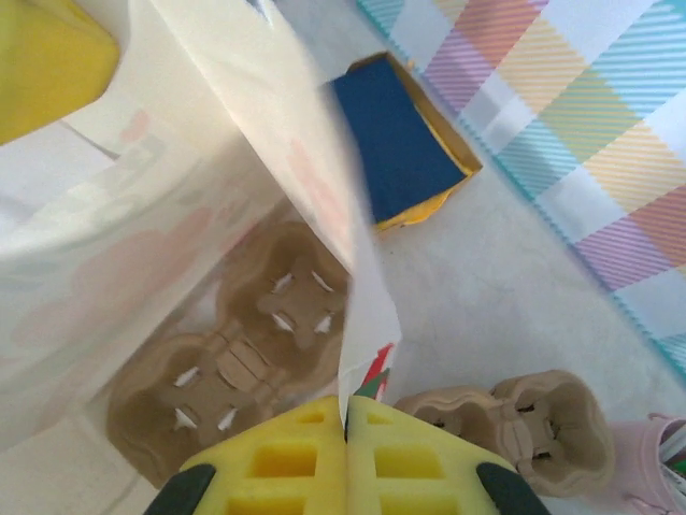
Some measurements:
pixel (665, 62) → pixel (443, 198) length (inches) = 10.4
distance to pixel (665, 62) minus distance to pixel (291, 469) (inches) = 14.7
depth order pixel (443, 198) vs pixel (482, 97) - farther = pixel (482, 97)
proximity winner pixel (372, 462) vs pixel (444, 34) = pixel (372, 462)
